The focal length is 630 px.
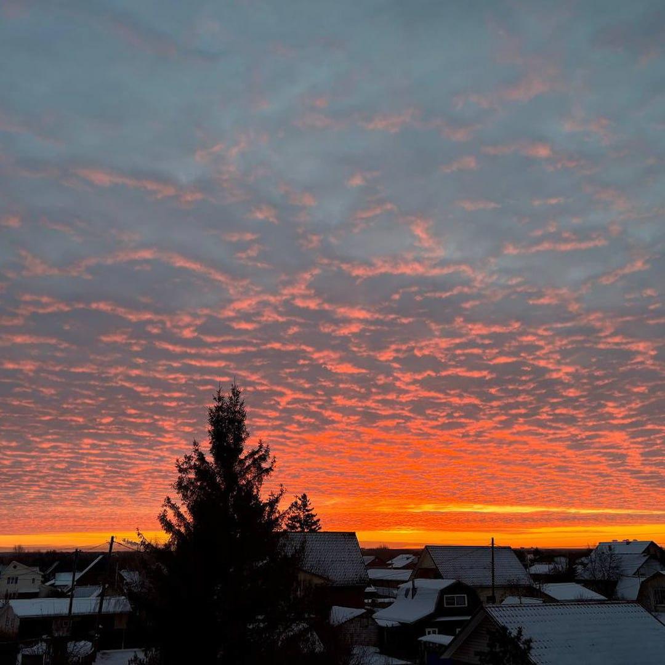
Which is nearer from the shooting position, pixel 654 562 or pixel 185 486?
pixel 185 486

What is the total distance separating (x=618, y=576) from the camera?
248 feet

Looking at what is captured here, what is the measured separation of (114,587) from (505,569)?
144ft

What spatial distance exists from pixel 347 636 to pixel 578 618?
20542 mm

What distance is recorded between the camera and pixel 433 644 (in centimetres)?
4966

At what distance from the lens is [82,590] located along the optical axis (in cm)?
7688

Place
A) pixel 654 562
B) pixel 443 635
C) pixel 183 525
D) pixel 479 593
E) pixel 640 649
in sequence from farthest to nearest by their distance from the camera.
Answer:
pixel 654 562 → pixel 479 593 → pixel 443 635 → pixel 640 649 → pixel 183 525

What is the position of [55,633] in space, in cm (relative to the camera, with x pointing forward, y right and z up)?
(5578, -2463, -2677)

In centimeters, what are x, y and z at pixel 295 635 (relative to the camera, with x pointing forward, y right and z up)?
(2125, -126, -1026)

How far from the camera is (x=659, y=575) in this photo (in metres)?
70.3

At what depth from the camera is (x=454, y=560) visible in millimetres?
65875

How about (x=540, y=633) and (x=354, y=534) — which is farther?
(x=354, y=534)

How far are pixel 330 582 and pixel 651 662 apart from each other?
30.2 m

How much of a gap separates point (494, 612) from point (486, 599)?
4064 cm

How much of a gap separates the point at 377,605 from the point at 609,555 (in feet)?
102

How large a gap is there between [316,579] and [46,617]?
25.5 m

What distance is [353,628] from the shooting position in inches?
1921

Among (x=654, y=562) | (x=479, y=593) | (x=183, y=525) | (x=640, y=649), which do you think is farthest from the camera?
(x=654, y=562)

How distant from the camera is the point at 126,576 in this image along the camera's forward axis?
248ft

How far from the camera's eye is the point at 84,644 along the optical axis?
153 feet

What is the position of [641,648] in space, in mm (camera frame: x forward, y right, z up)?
(25453, 12539, -12814)

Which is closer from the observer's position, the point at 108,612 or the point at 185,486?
the point at 185,486

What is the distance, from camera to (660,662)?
24938 millimetres
